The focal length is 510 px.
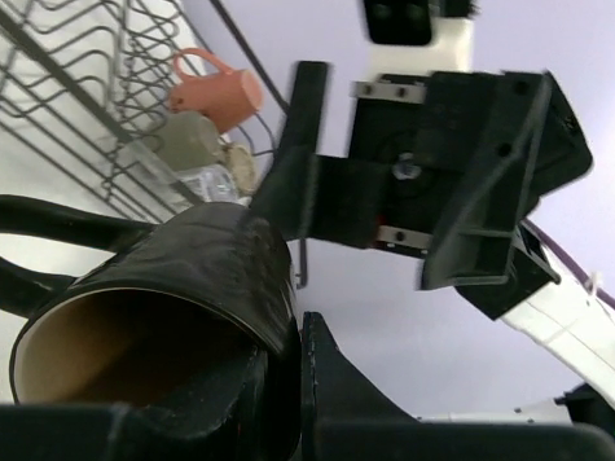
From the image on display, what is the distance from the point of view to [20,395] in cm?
11.4

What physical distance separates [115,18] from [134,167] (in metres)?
0.165

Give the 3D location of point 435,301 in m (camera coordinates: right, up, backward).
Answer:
(0.198, -0.109, -0.776)

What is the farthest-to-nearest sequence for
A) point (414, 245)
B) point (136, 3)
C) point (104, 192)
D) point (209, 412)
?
1. point (136, 3)
2. point (104, 192)
3. point (414, 245)
4. point (209, 412)

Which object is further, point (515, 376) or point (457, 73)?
point (515, 376)

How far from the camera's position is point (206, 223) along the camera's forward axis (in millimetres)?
154

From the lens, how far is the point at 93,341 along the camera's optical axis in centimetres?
13.4

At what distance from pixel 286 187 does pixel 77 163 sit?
0.259 metres

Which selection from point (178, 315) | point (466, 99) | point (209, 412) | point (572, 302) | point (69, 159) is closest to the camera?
point (209, 412)

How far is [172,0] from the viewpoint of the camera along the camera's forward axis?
2.086 ft

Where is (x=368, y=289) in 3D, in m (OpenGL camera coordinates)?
(0.097, -0.094, -0.800)

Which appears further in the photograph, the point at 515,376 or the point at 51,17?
the point at 515,376

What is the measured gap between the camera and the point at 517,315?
375mm

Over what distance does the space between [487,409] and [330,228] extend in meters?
0.654

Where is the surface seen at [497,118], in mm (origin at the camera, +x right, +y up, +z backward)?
(88, 51, -235)

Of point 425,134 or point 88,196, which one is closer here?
point 425,134

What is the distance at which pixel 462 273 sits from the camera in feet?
0.752

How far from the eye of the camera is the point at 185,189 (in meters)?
0.374

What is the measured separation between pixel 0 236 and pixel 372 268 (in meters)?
0.542

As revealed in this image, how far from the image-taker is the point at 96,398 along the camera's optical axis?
13.1 cm

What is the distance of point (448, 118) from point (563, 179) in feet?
0.395

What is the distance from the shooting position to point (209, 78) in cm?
55.7

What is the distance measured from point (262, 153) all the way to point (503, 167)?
0.493 metres
